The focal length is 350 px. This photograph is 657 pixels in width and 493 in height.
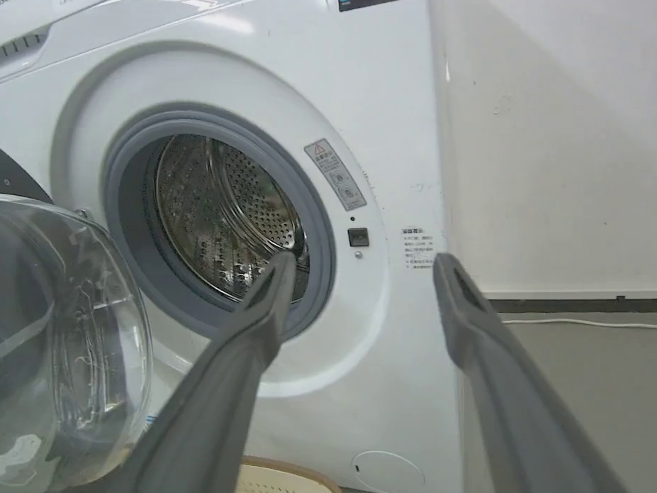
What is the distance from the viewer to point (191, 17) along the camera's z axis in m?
0.33

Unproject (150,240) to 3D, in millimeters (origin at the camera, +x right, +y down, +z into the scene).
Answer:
(-275, -10, 559)

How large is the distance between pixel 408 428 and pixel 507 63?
2.317 feet

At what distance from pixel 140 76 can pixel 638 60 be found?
2.759 feet

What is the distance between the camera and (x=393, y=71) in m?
0.29

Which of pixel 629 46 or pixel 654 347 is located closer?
pixel 629 46

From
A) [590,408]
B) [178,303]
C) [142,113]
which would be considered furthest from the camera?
[590,408]

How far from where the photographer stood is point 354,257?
40.6cm

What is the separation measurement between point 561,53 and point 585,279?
0.52 meters

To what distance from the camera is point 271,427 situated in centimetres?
58.2

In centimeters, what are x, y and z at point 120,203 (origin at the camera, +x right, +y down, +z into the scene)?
(-28.7, -5.9, 49.8)

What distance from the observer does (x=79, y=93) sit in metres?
0.42

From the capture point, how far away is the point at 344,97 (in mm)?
312

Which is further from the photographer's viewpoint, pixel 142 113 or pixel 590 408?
pixel 590 408

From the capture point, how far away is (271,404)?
55.0 centimetres

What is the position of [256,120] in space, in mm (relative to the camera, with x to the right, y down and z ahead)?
(-75, -132, 372)

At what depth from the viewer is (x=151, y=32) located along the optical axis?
1.149ft

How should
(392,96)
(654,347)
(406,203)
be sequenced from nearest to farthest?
(392,96), (406,203), (654,347)

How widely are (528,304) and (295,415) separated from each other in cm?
68.1

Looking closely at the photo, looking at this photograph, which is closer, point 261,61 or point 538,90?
point 261,61

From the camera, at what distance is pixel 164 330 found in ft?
1.89

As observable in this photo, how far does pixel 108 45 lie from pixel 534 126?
75.1 cm

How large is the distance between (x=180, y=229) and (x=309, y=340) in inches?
11.48
